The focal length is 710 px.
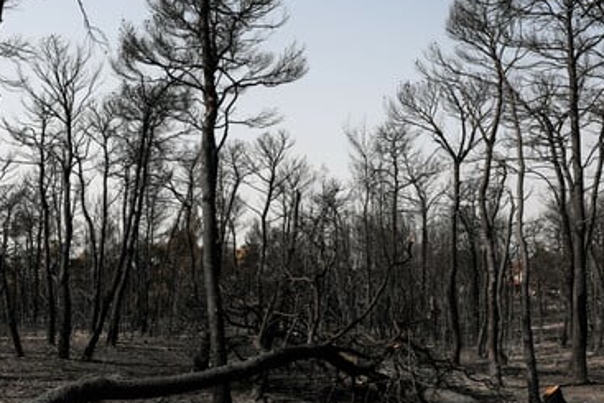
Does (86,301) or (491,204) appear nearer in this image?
(491,204)

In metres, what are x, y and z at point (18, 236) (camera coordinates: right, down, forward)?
(-17.90, 2.20, 43.52)

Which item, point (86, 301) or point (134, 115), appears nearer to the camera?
point (134, 115)

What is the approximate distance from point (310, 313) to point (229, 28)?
4.86m

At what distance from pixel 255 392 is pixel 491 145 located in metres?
9.94

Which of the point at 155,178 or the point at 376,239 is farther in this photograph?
the point at 376,239

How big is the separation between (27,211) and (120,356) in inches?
900

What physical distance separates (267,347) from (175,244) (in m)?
35.8

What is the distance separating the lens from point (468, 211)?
35.6 m

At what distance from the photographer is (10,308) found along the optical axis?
19479 millimetres

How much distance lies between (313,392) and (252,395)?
4.03 ft

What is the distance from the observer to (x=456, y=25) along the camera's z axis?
1959 cm

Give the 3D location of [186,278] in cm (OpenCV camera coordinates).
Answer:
(-755, 505, 4583)

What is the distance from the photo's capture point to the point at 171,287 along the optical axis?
138 feet

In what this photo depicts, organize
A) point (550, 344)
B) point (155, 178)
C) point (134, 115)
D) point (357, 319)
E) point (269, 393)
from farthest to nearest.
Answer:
point (550, 344) → point (155, 178) → point (134, 115) → point (269, 393) → point (357, 319)

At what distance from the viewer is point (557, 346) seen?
33.9 m

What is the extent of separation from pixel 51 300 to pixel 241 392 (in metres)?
10.6

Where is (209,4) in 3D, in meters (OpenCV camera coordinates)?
(-1.50, -3.21, 11.29)

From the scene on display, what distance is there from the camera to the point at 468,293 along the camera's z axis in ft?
151

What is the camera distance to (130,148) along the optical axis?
25.8m

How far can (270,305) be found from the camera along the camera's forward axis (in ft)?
39.1

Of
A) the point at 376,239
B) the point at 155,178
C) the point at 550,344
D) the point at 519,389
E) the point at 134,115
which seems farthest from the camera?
the point at 376,239

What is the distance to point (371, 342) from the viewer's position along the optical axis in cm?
1102
